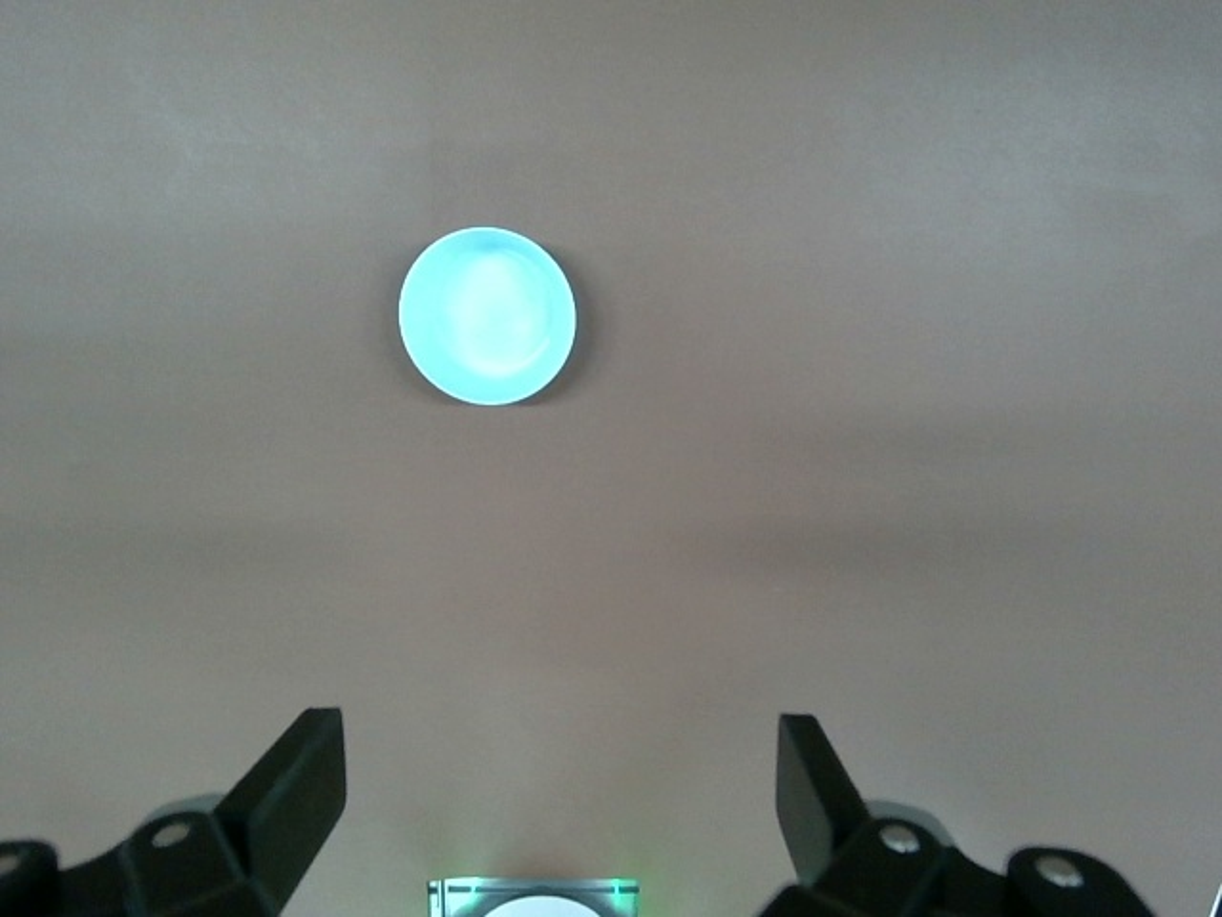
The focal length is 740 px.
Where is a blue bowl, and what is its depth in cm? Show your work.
Location: (485, 304)
Edges: (487, 228), (487, 404)
Size in the image = 404 - 228 = 176 px
Physical size ≈ 12.1 cm
Distance from the camera = focal length · physical size / size in the image = 740 · 12.1 / 176 = 50.9 cm
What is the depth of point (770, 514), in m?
0.594
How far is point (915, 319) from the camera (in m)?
0.556
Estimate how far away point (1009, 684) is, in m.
0.643
